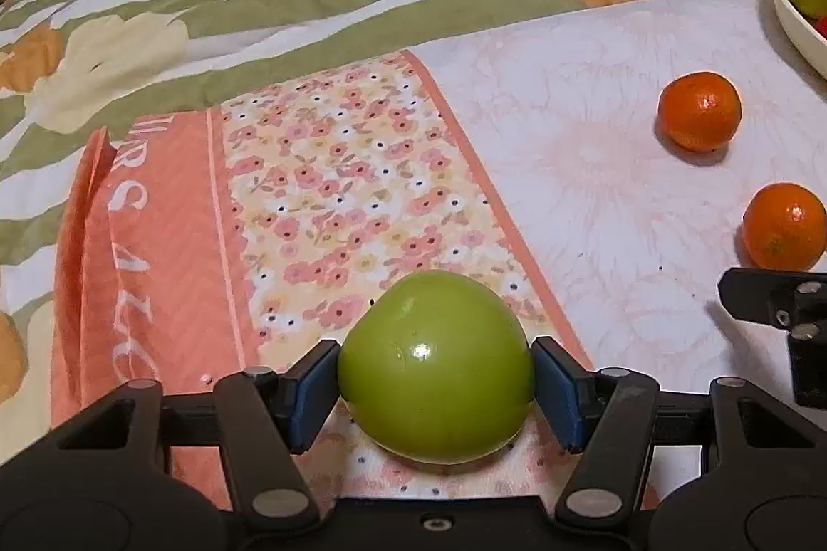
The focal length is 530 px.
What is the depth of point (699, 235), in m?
0.201
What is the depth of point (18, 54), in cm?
60.5
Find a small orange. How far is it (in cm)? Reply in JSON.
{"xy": [697, 113], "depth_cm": 20.7}
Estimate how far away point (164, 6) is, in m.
0.647
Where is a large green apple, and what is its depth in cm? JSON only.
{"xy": [437, 366], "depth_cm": 12.5}
